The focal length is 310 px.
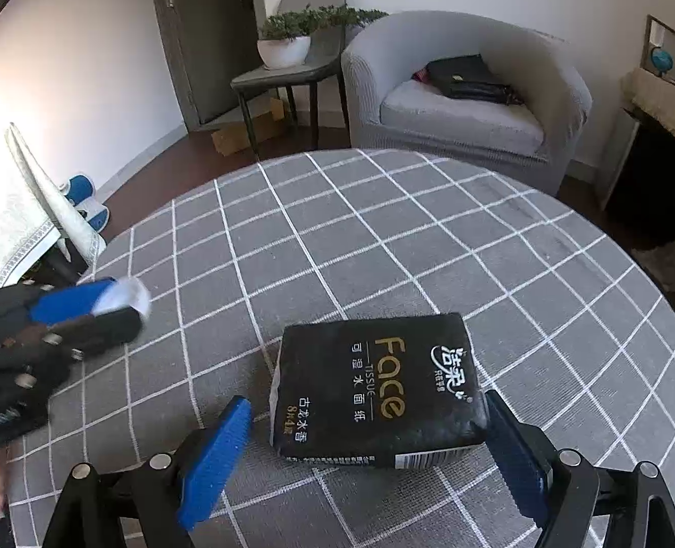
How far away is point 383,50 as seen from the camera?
2.518ft

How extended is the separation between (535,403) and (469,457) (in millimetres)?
39

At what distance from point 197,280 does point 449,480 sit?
168 millimetres

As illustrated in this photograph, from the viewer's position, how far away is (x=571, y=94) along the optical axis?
544 mm

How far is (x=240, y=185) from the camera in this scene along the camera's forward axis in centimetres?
24.1

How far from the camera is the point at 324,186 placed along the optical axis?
22.5 centimetres

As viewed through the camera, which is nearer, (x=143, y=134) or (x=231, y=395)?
(x=231, y=395)

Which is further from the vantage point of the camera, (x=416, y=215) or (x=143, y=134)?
(x=143, y=134)

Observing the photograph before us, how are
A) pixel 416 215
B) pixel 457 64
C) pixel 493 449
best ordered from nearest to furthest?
pixel 493 449 → pixel 416 215 → pixel 457 64

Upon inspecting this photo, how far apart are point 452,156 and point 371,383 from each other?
0.89 metres

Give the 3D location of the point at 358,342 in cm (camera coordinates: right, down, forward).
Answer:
(0.8, 2.5, 11.3)

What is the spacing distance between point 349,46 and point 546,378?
3.079 feet

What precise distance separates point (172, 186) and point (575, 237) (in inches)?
66.14

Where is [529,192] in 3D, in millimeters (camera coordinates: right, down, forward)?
(148, -69, 207)

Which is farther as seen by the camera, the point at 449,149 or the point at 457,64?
the point at 457,64

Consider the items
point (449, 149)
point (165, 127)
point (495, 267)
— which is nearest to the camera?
point (495, 267)

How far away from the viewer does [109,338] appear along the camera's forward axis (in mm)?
111

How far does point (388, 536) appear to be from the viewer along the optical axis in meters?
0.08

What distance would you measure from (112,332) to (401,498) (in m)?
0.14

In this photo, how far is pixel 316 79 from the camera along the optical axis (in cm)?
100.5

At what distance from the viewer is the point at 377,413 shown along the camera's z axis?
94 mm

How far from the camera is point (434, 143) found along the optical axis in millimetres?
826

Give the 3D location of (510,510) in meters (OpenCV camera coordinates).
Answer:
(0.064, 0.088, 0.079)
